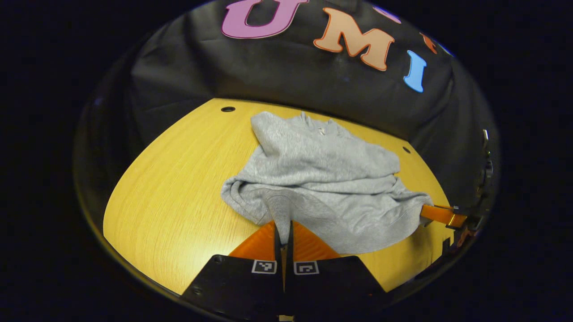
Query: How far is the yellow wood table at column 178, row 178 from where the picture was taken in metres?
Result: 0.207
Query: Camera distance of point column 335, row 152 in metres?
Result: 0.250
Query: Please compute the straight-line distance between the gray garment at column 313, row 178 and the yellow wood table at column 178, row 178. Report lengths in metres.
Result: 0.244
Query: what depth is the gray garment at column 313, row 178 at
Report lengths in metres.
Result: 0.235
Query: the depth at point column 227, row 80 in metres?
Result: 0.434
